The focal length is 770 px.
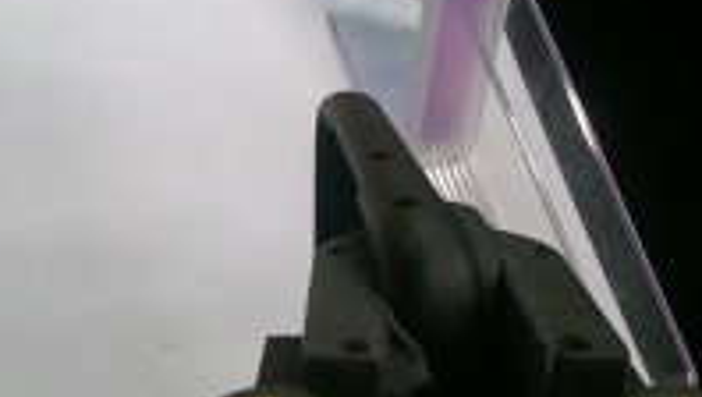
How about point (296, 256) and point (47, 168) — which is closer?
point (47, 168)

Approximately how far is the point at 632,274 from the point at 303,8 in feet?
0.747

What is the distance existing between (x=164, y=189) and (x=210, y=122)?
4.5 cm

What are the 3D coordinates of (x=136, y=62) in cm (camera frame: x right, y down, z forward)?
(-8.1, -5.1, 29.8)

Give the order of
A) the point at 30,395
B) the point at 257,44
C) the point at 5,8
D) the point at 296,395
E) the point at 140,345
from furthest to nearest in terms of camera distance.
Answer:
the point at 257,44, the point at 5,8, the point at 140,345, the point at 30,395, the point at 296,395

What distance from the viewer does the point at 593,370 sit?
0.076 meters

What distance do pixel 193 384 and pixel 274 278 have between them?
6.3cm

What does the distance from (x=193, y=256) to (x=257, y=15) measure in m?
0.141

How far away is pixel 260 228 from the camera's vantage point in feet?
1.010

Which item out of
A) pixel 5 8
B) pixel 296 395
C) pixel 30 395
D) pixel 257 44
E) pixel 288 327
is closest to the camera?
pixel 296 395

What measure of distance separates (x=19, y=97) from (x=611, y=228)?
1.051 feet

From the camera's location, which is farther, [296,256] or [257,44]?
[257,44]

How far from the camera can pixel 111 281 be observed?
0.245m

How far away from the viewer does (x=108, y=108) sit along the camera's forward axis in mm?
276

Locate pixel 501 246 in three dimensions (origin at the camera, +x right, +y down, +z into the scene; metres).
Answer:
(0.020, 0.006, 0.101)

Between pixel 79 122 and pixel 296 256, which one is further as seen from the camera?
pixel 296 256

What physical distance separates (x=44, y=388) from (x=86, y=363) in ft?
0.052

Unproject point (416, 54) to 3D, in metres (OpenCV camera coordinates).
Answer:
(0.033, -0.070, 0.394)

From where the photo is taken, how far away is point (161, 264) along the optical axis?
26.3 cm

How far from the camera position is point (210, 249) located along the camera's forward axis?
0.283 meters

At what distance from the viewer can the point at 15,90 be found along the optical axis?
0.251 m

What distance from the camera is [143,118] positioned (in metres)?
0.287

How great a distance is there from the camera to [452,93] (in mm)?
408
